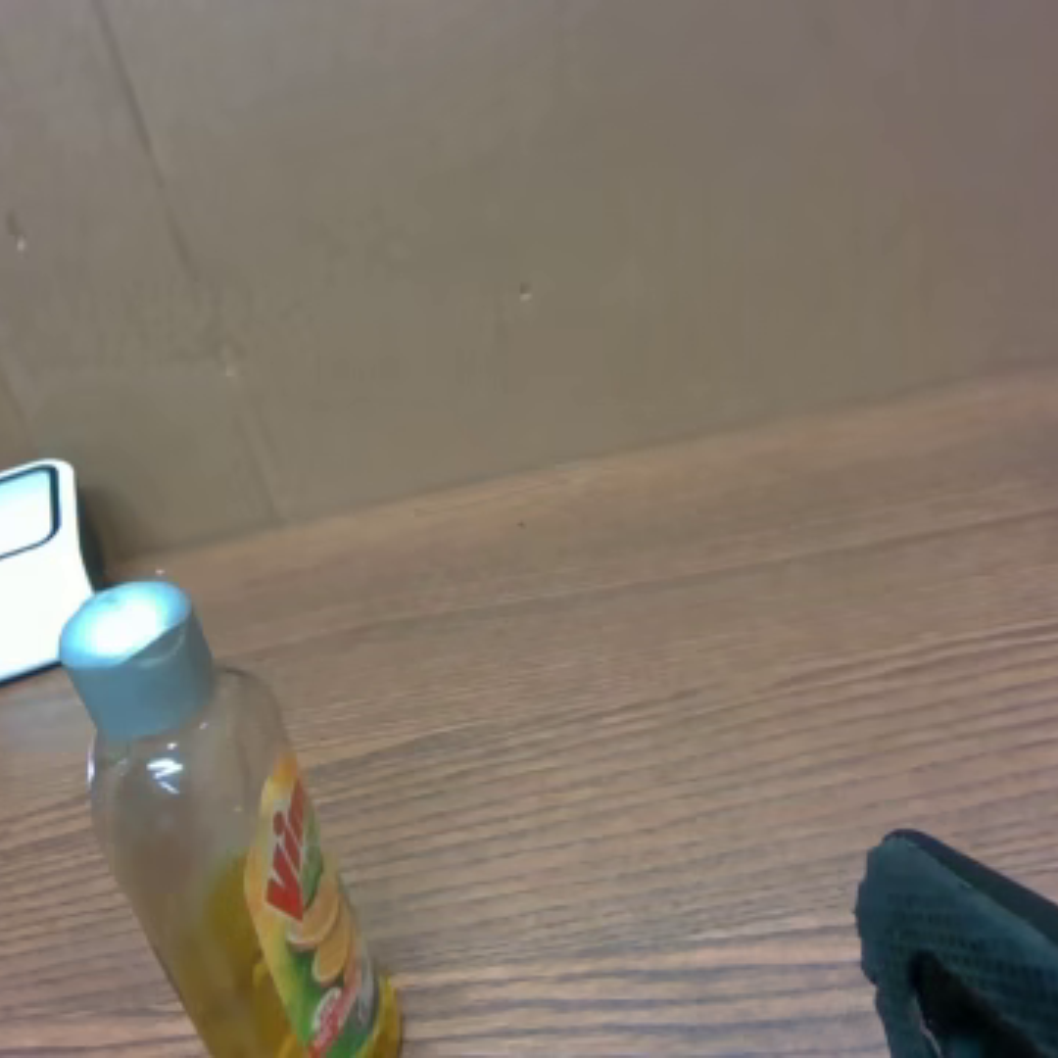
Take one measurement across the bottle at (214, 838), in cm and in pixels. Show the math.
True size ≈ 4.9 cm
Opposite edges: (117, 877), (310, 800)
Size in pixels = sqrt((310 - 117)^2 + (877 - 800)^2) = 208 px
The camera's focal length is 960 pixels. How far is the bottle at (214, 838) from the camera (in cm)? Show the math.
Distance = focal length * true size / size in pixels = 960 * 4.9 / 208 = 22.6 cm
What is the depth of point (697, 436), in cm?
61.3
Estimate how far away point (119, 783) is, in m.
0.221
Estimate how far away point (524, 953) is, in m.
0.300
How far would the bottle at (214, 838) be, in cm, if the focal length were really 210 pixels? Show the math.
Distance = focal length * true size / size in pixels = 210 * 4.9 / 208 = 4.9 cm
